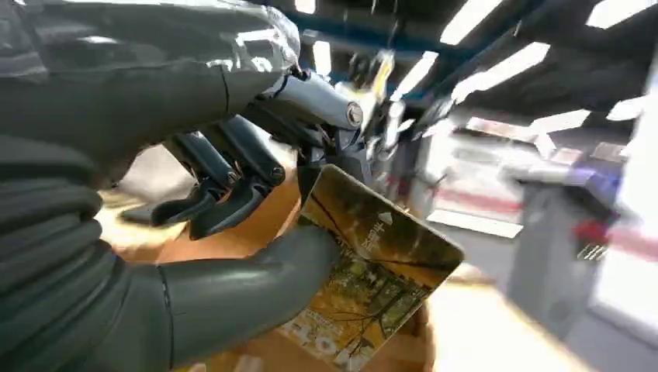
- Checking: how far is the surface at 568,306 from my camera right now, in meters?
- 1.240 meters
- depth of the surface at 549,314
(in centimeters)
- 122.5 centimeters
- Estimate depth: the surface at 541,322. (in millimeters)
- 1219 millimeters
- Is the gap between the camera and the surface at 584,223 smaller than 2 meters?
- yes
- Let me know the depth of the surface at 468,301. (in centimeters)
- 49.5 centimeters
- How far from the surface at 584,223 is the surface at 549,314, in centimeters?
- 36.3 centimeters
